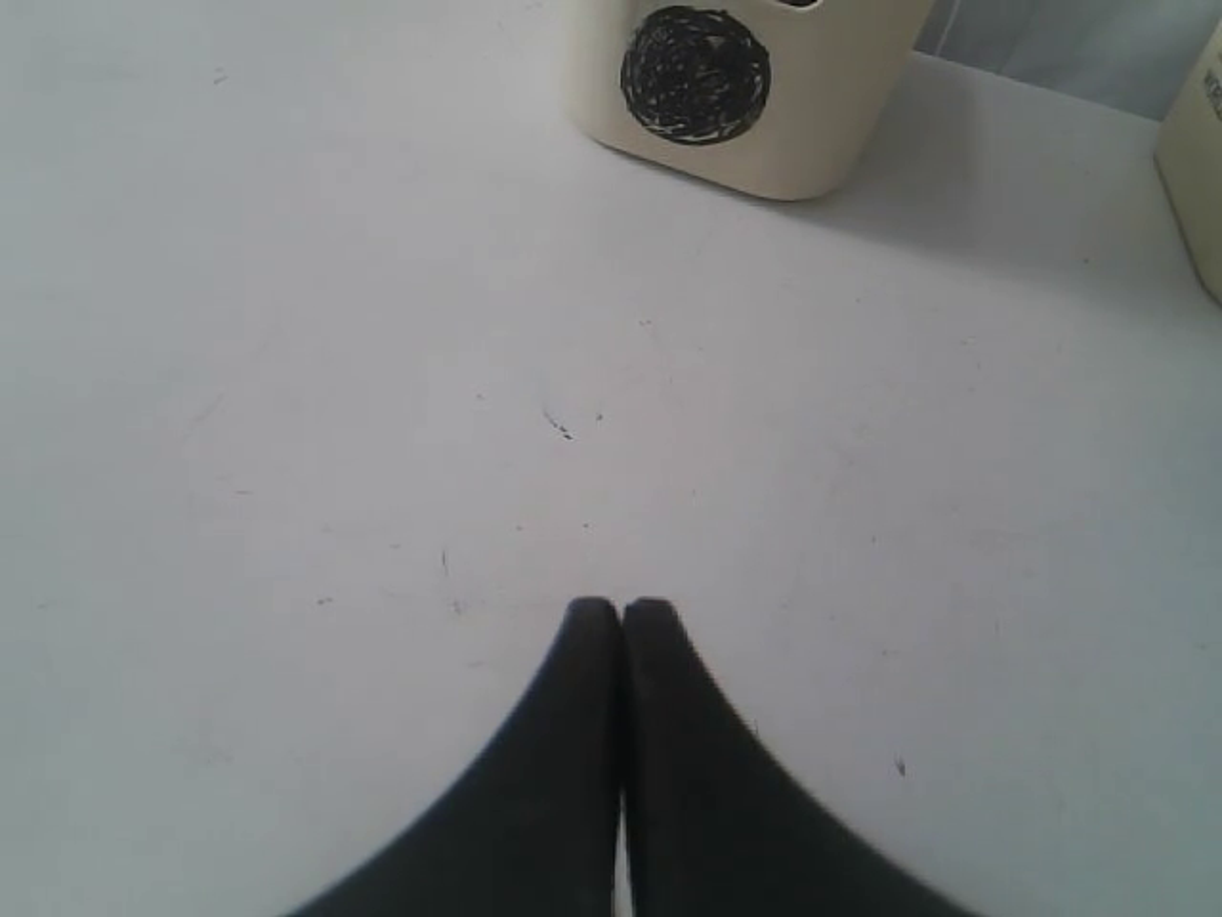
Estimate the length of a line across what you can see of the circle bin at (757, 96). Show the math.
Real size: about 15.1 cm
Opposite edges: (566, 100), (884, 100)
Size in the image = 884 - 566 = 318 px
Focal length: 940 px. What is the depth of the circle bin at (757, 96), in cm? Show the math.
Distance = focal length * real size / size in the image = 940 * 15.1 / 318 = 44.6 cm
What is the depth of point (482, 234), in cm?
40.0
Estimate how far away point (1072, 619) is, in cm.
31.2
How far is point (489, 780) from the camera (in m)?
0.077
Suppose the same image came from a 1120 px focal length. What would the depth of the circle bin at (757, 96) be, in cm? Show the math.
Distance = focal length * real size / size in the image = 1120 * 15.1 / 318 = 53.2 cm
